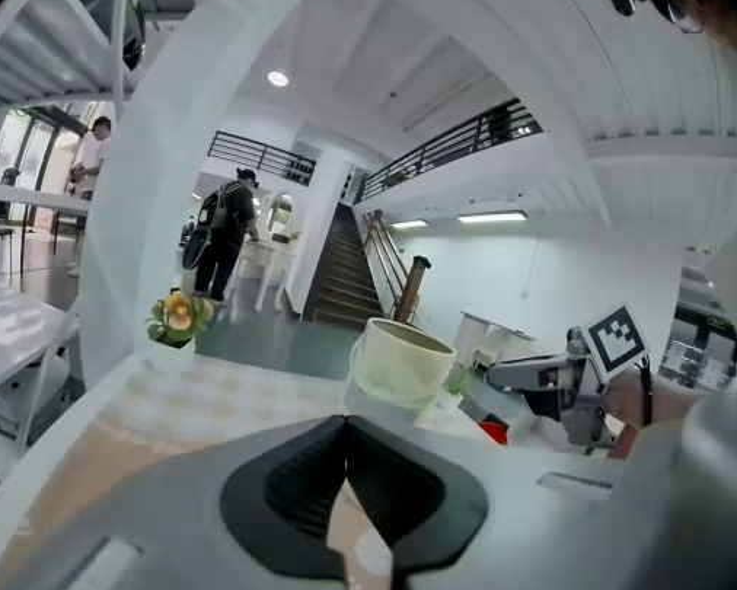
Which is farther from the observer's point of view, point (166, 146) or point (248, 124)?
point (248, 124)

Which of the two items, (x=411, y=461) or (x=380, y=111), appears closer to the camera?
(x=411, y=461)

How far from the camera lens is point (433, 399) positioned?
0.36 meters

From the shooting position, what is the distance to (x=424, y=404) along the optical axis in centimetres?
34.7

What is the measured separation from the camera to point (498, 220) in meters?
3.30

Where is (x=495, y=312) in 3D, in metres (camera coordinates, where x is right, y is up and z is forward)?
(1.901, -0.238, 3.084)

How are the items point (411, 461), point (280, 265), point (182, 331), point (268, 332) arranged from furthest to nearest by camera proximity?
1. point (280, 265)
2. point (268, 332)
3. point (182, 331)
4. point (411, 461)

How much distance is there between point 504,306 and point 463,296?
0.74 meters

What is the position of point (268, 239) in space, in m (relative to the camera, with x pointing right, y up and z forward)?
(-1.219, 0.705, 2.516)

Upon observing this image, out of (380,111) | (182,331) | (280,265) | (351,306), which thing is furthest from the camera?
(380,111)

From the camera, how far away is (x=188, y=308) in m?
0.28

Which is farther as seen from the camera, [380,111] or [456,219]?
[380,111]

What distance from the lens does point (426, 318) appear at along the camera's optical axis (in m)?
4.20

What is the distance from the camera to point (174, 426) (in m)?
0.19

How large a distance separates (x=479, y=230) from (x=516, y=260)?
2.886 feet

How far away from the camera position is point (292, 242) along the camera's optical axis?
2567mm

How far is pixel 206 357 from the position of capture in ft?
1.22

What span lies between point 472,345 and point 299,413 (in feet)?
10.02

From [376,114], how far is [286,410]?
6379 millimetres

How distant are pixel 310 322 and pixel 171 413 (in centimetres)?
249.4

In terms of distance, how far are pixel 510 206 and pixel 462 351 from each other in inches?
88.97

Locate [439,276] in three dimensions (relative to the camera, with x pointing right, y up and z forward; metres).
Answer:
(1.344, 0.366, 4.141)

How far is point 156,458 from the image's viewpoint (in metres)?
0.14
